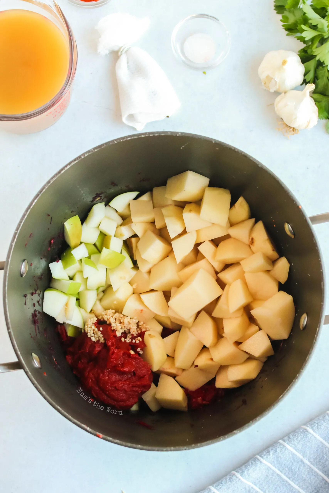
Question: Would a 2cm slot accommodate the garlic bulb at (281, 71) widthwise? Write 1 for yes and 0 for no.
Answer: 0

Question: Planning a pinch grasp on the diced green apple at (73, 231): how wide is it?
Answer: 1.9cm

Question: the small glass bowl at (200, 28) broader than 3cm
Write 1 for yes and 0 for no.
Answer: 1

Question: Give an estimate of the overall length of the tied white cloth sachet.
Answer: 12.8cm

